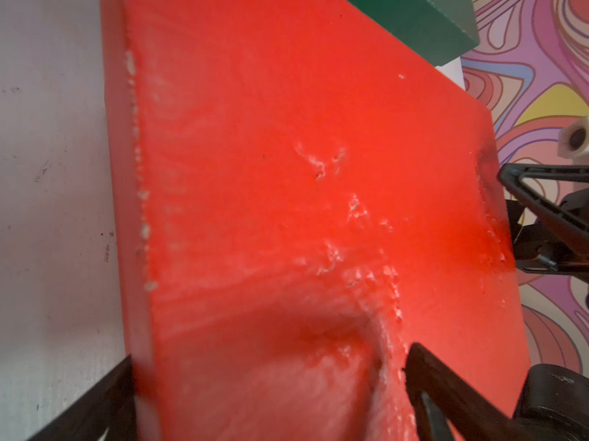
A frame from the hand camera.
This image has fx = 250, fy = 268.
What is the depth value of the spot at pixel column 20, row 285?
12.0 centimetres
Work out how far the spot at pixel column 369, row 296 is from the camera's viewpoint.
10.2 centimetres
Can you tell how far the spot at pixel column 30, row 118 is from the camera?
12.8 centimetres
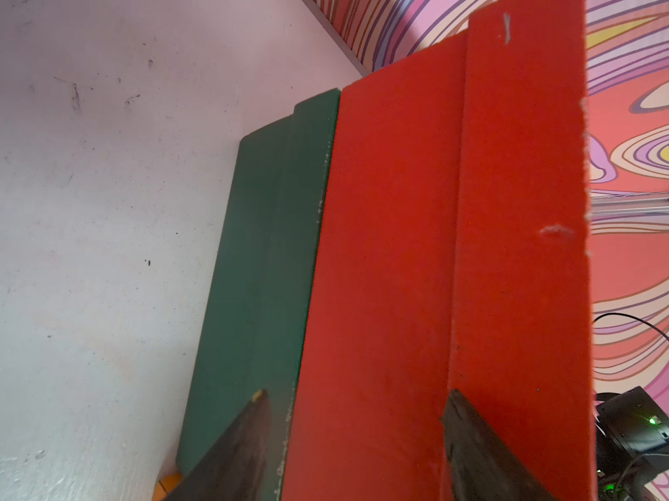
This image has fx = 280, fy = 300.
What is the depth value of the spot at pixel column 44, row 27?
16.7 centimetres
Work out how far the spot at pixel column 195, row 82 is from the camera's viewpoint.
22.6 centimetres
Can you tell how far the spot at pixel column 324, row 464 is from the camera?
12.7 centimetres
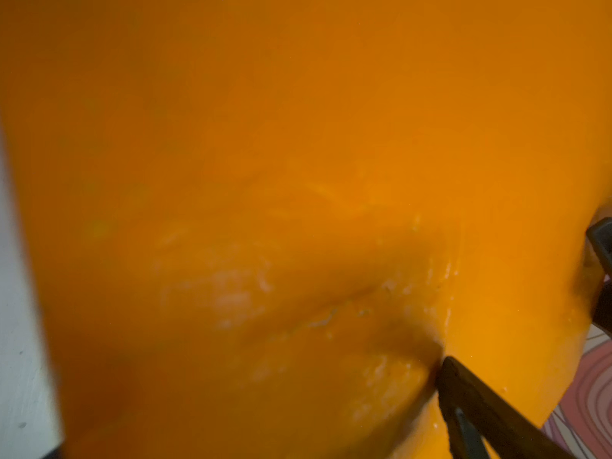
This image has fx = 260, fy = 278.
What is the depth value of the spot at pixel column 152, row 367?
7.2 centimetres
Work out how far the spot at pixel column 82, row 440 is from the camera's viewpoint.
6.2 centimetres
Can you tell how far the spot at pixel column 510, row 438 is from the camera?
6.3 centimetres
